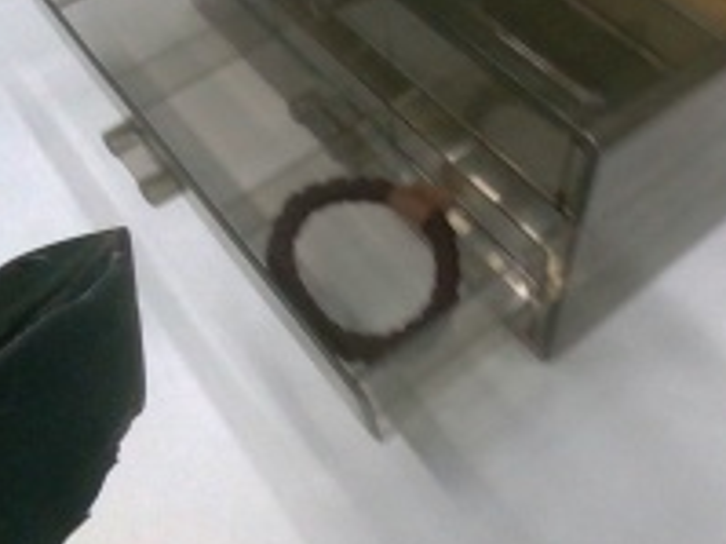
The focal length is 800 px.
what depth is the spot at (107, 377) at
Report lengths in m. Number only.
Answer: 0.083
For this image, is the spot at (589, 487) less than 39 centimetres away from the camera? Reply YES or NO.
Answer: YES.
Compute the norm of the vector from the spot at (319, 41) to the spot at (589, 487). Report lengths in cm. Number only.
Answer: 16.8
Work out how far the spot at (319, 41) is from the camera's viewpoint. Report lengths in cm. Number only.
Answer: 26.9
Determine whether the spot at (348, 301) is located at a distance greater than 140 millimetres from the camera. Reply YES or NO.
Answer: YES.
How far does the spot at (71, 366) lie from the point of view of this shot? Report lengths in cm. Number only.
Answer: 7.7
